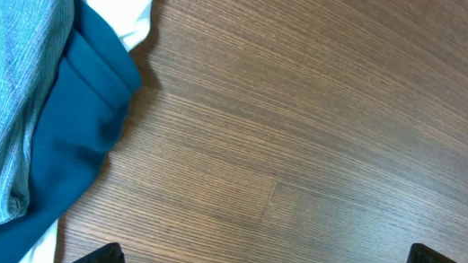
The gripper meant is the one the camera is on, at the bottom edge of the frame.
In gripper coordinates, the vertical delta from the gripper's pointing axis to the blue garment @ (76,133) is 1 millimeter up.
The blue garment @ (76,133) appears at a camera distance of 191 millimeters.
Aligning the TCP with the blue garment @ (76,133) requires a shift to the left.
